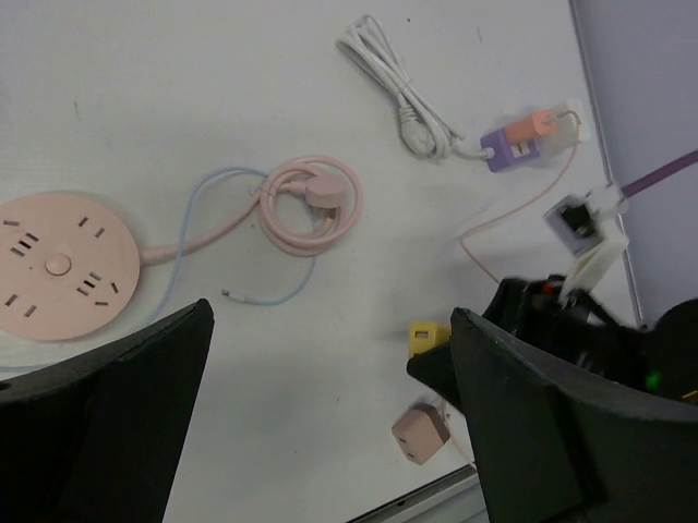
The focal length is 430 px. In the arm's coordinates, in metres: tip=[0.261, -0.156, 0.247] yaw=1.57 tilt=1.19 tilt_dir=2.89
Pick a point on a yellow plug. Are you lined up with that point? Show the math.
Yellow plug: at (428, 335)
Going straight down, the gripper lands at: (191, 342)
Error right in the image ~ 0.162 m
Error up in the image ~ 0.008 m
Image right, in the arm's axes = (cos(yaw), sin(yaw)) = (cos(1.57), sin(1.57)) = (0.001, 1.000)
Image up, in the arm's axes = (-sin(yaw), cos(yaw)) = (-1.000, 0.001)
Move = error right * image right + error up * image up = 0.162 * (0.001, 1.000) + 0.008 * (-1.000, 0.001) = (-0.008, 0.162) m
Target = tip + move = (0.261, -0.156) + (-0.008, 0.162) = (0.253, 0.006) m
Distance to move = sqrt((-0.008)**2 + 0.162**2) = 0.162 m
Lined up (within 0.02 m)? 0.162 >= 0.02, so no
